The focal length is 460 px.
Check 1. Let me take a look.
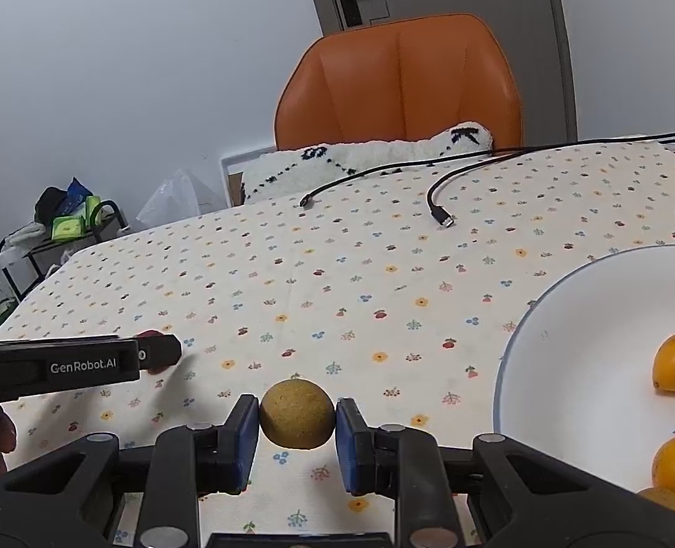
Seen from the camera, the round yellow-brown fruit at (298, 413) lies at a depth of 12.7 centimetres.
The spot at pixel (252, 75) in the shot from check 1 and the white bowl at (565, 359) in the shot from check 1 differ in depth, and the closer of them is the white bowl at (565, 359) in the shot from check 1.
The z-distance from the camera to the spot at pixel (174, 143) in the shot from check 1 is 166.5 centimetres.
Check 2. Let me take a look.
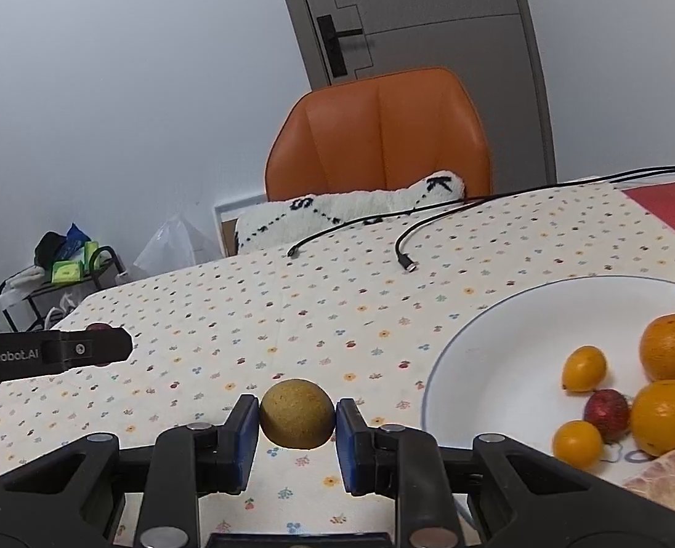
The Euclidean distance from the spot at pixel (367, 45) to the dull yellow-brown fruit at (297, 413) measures 164.8 centimetres.
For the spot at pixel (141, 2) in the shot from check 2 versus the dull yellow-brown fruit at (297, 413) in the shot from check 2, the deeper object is the spot at pixel (141, 2) in the shot from check 2.
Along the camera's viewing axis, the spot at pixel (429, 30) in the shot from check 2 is 149.3 centimetres out.
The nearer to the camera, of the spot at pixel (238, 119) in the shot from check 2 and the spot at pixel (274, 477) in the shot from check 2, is the spot at pixel (274, 477) in the shot from check 2.
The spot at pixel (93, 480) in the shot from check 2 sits 6.6 centimetres from the camera.
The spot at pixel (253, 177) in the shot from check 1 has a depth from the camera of 85.6 centimetres.
